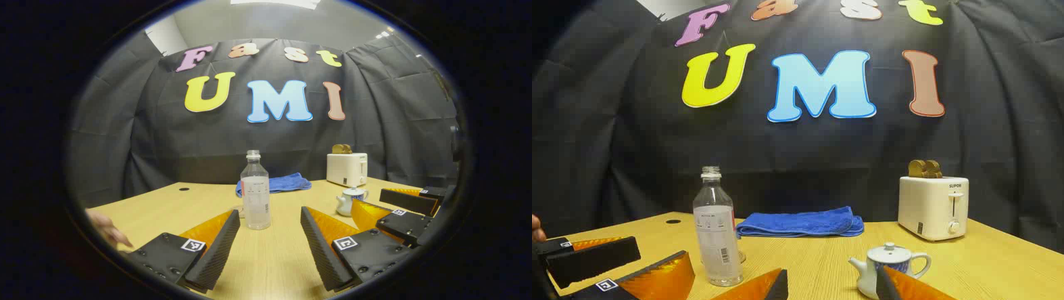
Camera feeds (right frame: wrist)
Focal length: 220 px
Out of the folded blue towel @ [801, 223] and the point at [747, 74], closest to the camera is the folded blue towel @ [801, 223].
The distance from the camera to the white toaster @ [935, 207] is thirty-nine centimetres.
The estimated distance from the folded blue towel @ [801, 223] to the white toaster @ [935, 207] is thirty-five centimetres.
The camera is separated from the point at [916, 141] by sixty-five centimetres.
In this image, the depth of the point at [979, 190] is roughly fifty-five centimetres.
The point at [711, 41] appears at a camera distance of eighty-four centimetres.
